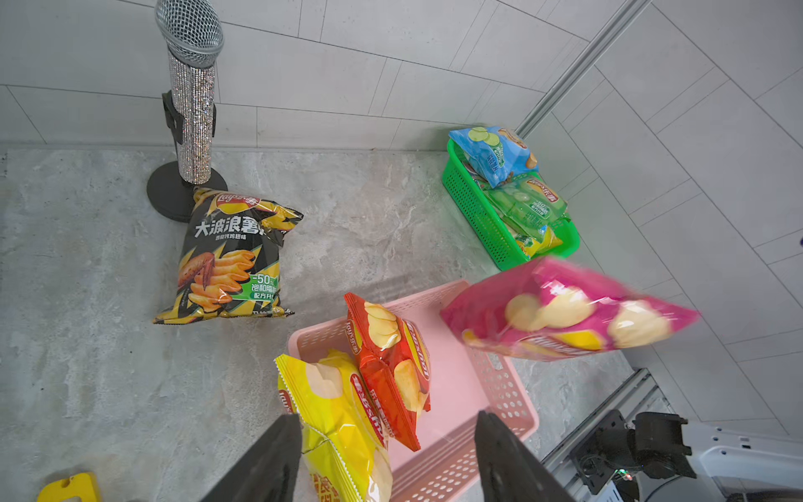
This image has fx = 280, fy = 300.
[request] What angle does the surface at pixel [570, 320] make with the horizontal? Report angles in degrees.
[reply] 62
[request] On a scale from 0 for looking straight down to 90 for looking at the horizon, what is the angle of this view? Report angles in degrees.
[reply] 40
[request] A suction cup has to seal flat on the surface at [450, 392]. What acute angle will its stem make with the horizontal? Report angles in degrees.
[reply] 88
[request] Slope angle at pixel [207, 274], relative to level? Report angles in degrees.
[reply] 24
